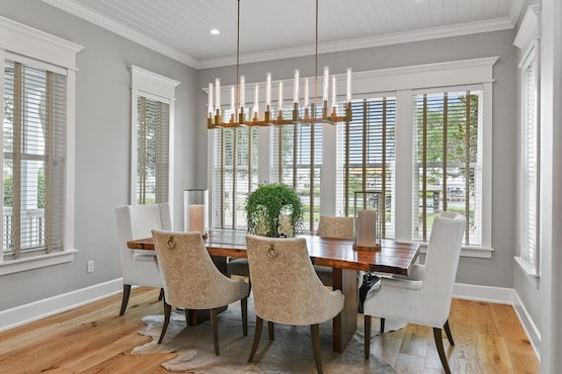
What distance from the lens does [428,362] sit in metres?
2.69

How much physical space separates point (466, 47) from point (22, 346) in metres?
4.93

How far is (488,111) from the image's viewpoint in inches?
162

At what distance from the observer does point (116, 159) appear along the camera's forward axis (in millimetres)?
4305

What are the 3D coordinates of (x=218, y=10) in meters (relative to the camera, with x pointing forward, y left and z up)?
(3.87, 0.62, 1.75)

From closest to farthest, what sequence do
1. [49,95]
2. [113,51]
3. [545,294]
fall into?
[545,294]
[49,95]
[113,51]

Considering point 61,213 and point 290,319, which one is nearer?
point 290,319

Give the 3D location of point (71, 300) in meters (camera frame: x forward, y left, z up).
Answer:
(3.83, 2.03, -1.11)

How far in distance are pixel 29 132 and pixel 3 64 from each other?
0.58 m

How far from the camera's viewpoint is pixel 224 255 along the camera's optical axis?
9.66ft

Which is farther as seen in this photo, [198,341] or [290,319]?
[198,341]

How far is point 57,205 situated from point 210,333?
6.27 ft

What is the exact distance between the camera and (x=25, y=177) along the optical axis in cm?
341

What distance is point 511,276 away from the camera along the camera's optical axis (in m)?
4.04

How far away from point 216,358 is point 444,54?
12.5ft

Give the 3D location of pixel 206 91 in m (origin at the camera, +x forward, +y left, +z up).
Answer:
(5.48, 1.05, 1.34)

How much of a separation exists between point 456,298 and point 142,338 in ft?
10.5

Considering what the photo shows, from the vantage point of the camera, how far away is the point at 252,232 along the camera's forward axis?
337 centimetres

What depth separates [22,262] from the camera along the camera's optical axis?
3349mm

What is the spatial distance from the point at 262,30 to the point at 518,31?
255cm

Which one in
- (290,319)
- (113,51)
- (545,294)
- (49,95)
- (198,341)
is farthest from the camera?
(113,51)

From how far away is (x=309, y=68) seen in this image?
495 cm

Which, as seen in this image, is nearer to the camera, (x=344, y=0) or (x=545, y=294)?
(x=545, y=294)
